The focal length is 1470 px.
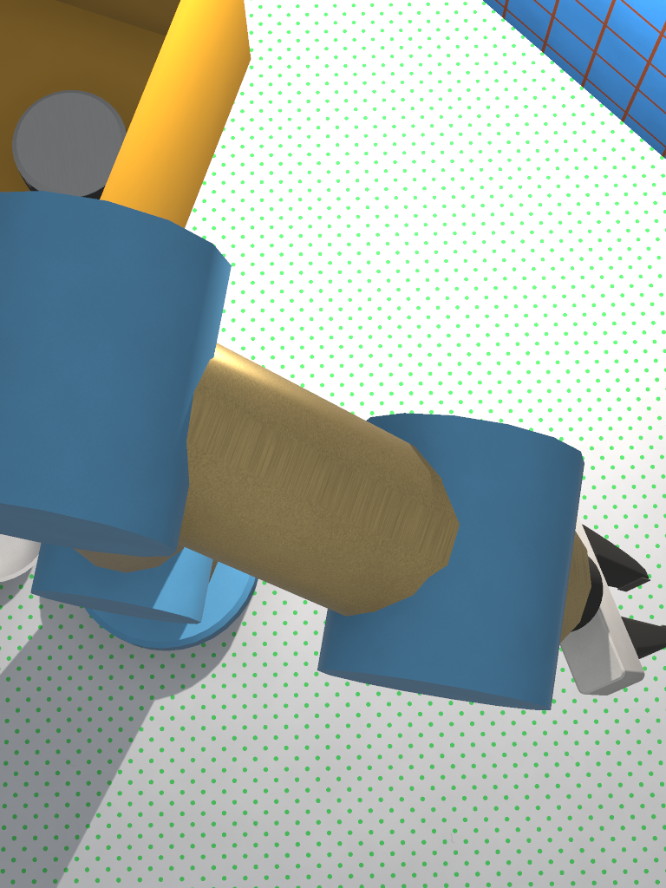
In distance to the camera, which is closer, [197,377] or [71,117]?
[197,377]

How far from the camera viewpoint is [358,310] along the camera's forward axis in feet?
3.589

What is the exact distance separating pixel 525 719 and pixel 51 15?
64.3 cm

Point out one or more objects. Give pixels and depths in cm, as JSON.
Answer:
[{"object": "can", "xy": [68, 143], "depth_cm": 108.1}]

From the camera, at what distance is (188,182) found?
1069 mm

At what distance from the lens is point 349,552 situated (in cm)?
57.8

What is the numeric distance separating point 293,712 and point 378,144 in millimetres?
431

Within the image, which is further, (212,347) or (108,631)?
(108,631)

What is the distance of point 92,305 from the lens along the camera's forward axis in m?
0.504

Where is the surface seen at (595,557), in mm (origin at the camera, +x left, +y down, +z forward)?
(-142, 61, 795)

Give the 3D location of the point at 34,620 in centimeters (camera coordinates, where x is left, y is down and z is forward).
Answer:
(21.3, 12.6, 104.7)

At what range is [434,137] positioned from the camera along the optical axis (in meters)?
1.123

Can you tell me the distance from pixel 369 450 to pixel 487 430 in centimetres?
5.6

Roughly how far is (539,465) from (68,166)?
0.582 metres

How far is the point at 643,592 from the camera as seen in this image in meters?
1.050

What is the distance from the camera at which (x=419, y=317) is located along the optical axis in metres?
1.093

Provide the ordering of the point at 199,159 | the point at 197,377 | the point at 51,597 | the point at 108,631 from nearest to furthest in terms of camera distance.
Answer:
the point at 197,377
the point at 51,597
the point at 108,631
the point at 199,159

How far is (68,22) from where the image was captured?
114.0 cm
